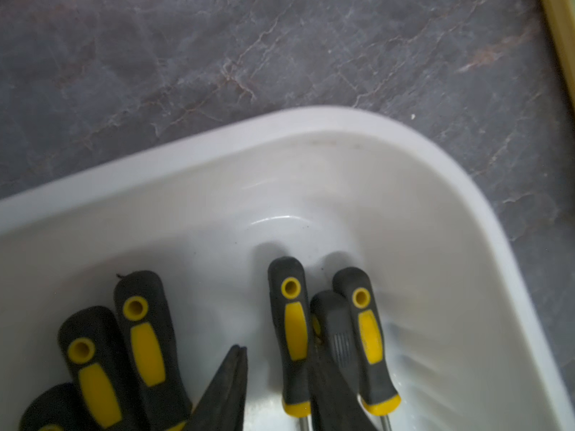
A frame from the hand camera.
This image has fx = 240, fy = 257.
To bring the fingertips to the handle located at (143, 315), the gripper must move 4.9 centimetres left, 1.8 centimetres up and 0.2 centimetres forward.
